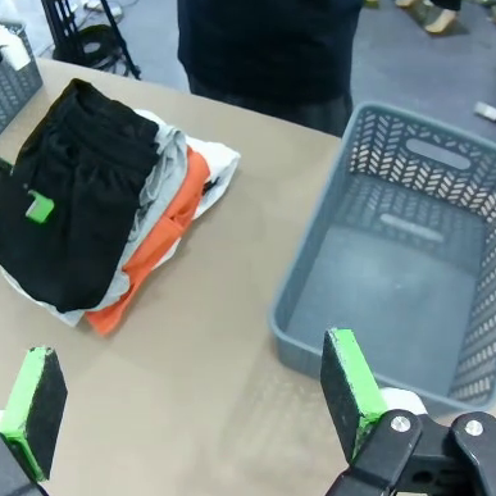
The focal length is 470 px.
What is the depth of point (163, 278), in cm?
56.3
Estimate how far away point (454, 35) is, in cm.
209.3
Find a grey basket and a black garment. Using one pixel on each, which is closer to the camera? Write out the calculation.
Grey basket: pixel (410, 254), depth: about 54.4 cm
Black garment: pixel (89, 158), depth: about 46.4 cm
Compare the depths: 46.4 < 54.4
Closer to the camera: black garment
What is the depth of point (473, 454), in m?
0.079
